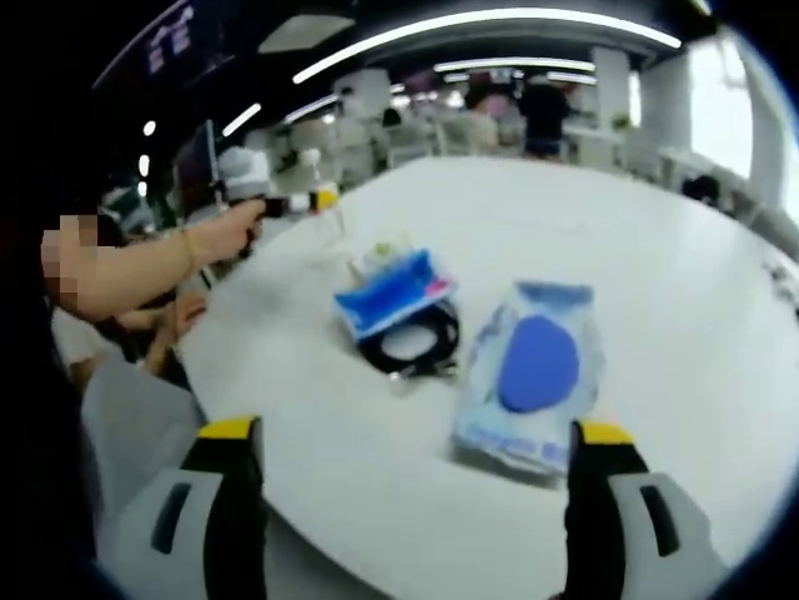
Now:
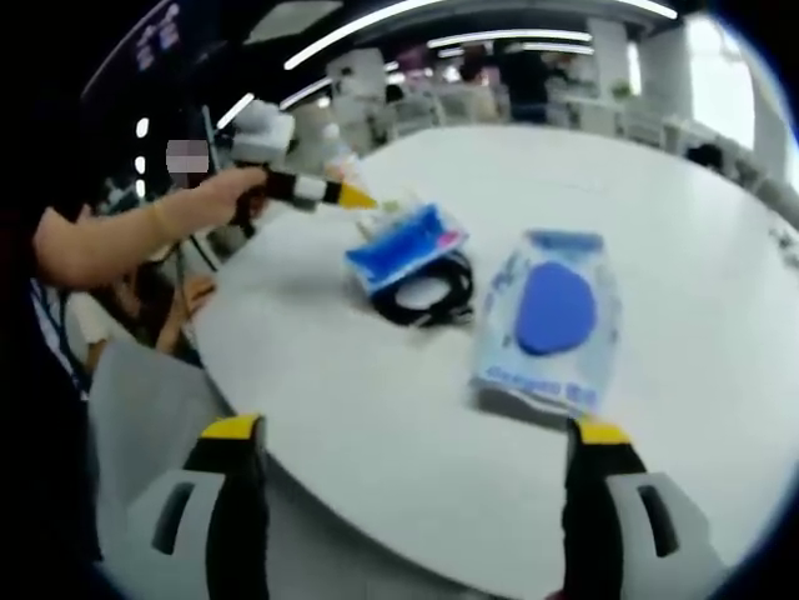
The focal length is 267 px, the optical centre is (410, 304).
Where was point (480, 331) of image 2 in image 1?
[462, 386]
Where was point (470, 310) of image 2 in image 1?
[454, 364]
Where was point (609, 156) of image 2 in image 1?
[605, 194]
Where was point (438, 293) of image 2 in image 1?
[425, 343]
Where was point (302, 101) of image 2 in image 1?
[308, 117]
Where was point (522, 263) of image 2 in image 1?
[509, 315]
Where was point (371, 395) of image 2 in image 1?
[354, 441]
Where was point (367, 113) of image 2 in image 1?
[370, 135]
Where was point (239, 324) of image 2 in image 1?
[227, 353]
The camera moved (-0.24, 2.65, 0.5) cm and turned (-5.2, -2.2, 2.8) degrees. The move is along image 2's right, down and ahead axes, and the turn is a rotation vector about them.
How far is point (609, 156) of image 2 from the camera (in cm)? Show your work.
Same point in image 1: (605, 194)
Lens distortion: too large to triangulate
Depth ≈ 48.0 cm
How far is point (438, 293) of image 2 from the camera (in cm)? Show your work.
Same point in image 1: (425, 343)
Lens distortion: small
Without the rotation = (425, 343) rotated by (5.2, 2.2, -2.8) degrees = (436, 318)
Shift in y = 318 - 293 = 25 px
Pixels from centre = 318 - 304 = 14 px
Depth = (focal length · move down - pixels from centre · move ahead) / shift = (267 · 2.65 - 14 · 0.5) / 25 = (707.55 - 7) / 25 = 700.55 / 25 = 28.0 cm
